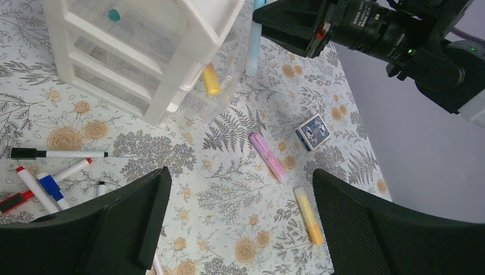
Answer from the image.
In an image editor, if I drag the gripper horizontally until it overlaps the yellow highlighter at column 300, row 194, which direction, left or right, do I drag?
right
If your eyes travel down the frame, which of the purple highlighter at column 257, row 138 or the yellow highlighter at column 300, row 194 is the final one they meet?
the yellow highlighter
